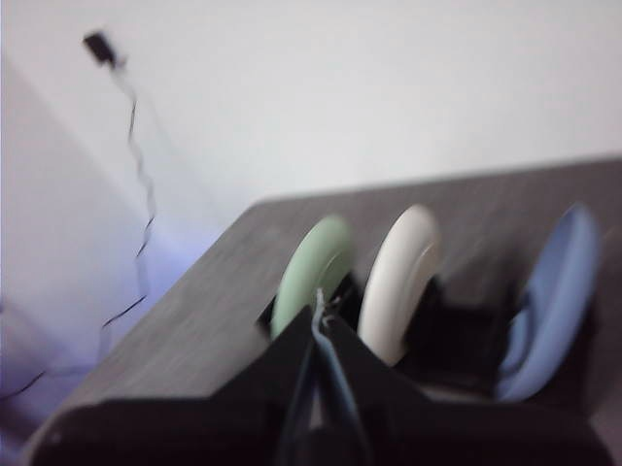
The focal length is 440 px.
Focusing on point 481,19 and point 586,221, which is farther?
point 481,19

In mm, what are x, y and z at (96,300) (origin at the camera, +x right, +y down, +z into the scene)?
(-925, 288, 1835)

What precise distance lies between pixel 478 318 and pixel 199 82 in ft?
2.70

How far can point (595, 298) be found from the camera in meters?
0.50

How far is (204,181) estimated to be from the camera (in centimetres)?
129.2

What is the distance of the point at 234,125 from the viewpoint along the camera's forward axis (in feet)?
3.52

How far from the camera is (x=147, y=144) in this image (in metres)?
1.32

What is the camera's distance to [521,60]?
0.65 m

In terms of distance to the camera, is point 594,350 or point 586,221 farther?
point 594,350

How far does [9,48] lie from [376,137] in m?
1.19

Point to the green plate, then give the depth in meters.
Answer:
(312,264), 0.526 meters

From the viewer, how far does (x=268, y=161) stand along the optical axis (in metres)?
1.10

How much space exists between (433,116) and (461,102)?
2.27 inches

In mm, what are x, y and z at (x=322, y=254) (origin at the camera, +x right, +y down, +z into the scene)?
(4, 29, 538)

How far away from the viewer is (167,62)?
41.08 inches

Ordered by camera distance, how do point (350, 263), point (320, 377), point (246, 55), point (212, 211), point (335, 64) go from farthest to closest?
point (212, 211)
point (246, 55)
point (335, 64)
point (350, 263)
point (320, 377)

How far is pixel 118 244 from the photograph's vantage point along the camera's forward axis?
181.7 centimetres

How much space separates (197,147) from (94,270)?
88.9 centimetres
